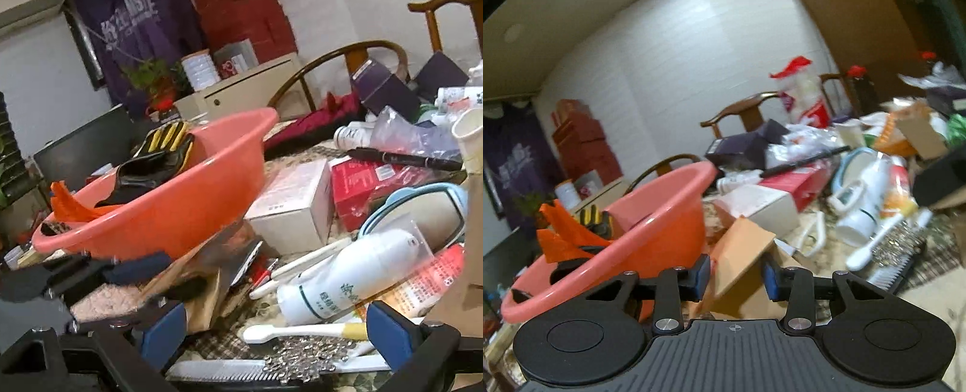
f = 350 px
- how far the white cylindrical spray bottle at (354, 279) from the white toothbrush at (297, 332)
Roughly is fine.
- 0.05 m
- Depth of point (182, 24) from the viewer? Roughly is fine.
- 1.85 m
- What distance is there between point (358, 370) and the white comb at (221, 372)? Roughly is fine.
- 0.09 m
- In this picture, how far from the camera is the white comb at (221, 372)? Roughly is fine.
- 0.21 m
